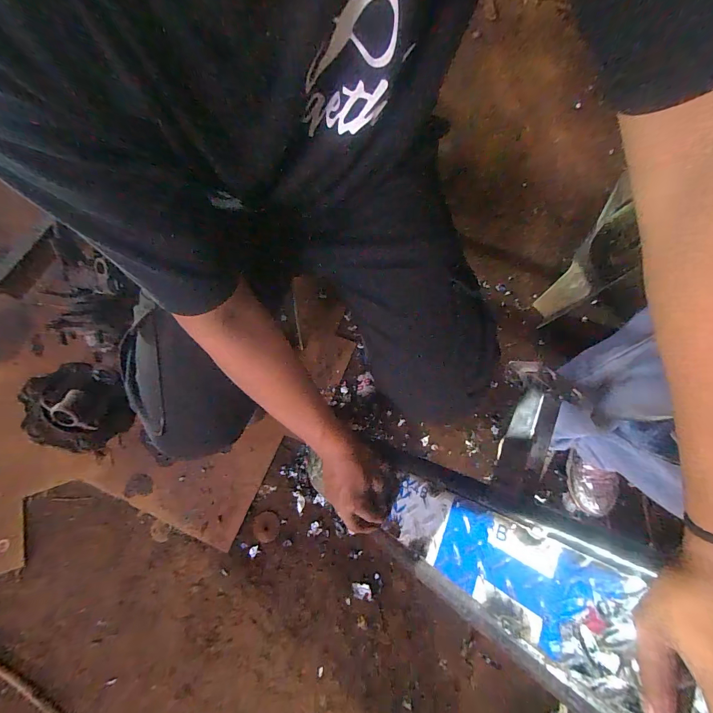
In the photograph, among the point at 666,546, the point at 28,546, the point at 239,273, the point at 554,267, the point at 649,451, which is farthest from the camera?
the point at 554,267

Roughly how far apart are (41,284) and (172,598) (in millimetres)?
974

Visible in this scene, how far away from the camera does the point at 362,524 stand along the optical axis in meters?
0.521

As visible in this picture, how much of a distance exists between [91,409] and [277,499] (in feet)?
1.594

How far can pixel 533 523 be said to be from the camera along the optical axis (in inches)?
14.66

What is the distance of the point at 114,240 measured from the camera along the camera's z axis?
25.7 cm

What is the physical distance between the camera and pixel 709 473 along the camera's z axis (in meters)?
0.218

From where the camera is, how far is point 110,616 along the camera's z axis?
2.682ft

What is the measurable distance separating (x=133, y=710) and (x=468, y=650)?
0.736m

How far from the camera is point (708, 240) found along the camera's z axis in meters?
0.180

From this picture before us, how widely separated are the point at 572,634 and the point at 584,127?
4.796 feet

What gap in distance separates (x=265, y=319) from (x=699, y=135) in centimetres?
36.5

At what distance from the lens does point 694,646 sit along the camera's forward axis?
0.222 m

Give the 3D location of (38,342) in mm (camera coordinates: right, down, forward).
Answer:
(-990, -45, 1082)

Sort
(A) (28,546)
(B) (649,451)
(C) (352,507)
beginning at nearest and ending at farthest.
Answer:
(C) (352,507) < (B) (649,451) < (A) (28,546)

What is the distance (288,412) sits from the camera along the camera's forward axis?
45.3 cm

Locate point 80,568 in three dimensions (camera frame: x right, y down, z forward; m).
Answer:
(-0.658, 0.505, 0.830)

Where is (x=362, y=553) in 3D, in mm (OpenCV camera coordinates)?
(13, 467, 825)

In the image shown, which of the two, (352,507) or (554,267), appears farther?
(554,267)

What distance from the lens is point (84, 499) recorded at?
0.905m

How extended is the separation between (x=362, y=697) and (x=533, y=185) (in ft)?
4.761

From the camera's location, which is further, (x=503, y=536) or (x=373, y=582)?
(x=373, y=582)

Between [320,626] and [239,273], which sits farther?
[320,626]
